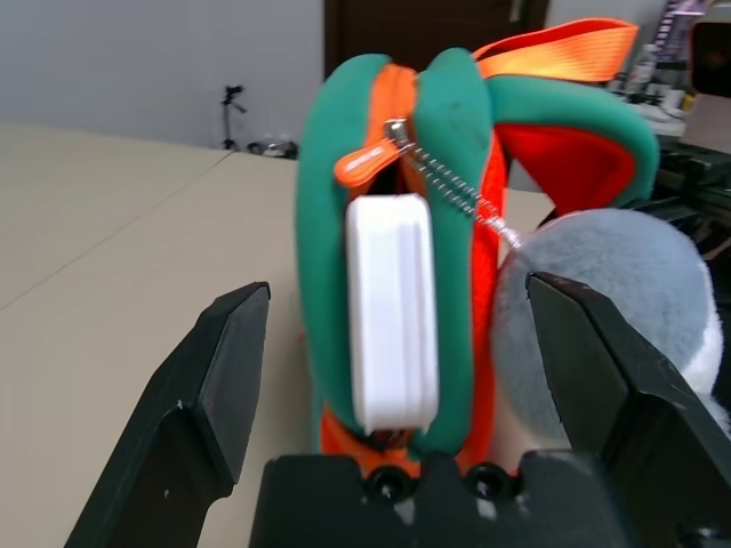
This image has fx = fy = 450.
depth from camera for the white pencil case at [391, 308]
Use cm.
16.4 centimetres
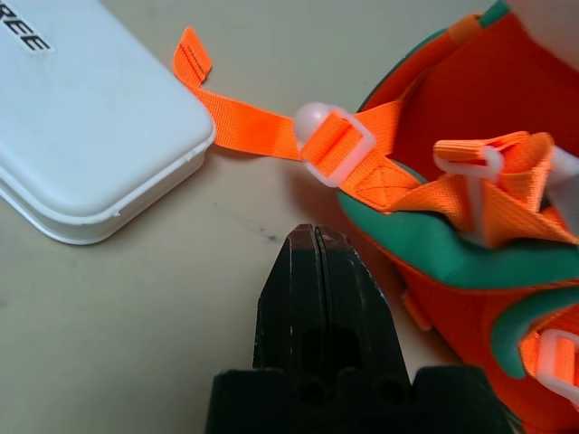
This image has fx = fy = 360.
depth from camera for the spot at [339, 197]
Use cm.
16.4 centimetres
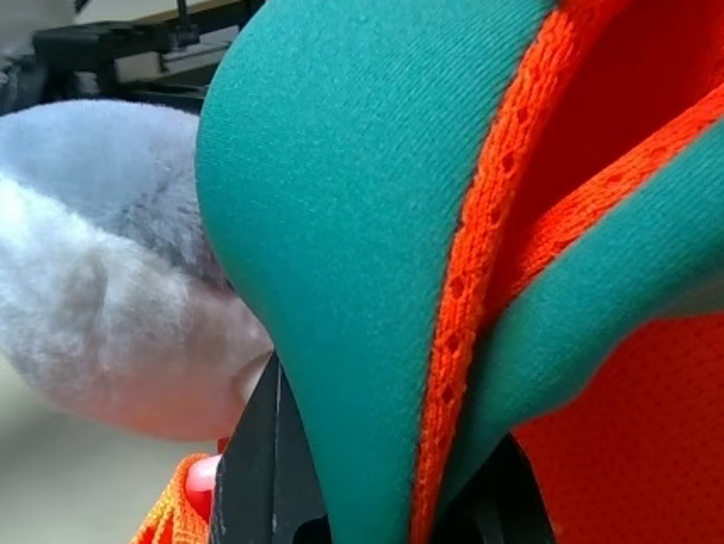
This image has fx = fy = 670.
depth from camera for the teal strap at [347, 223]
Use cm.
7.0 centimetres
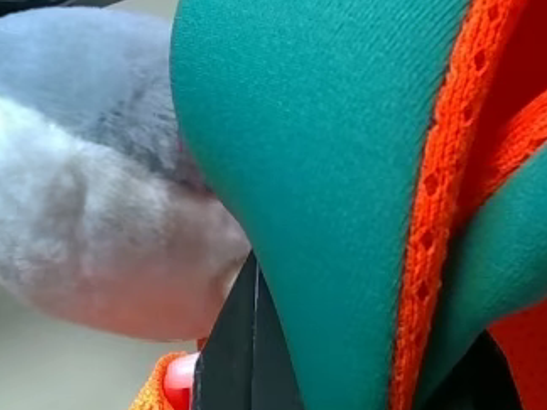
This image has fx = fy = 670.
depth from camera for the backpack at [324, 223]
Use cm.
7.1 centimetres
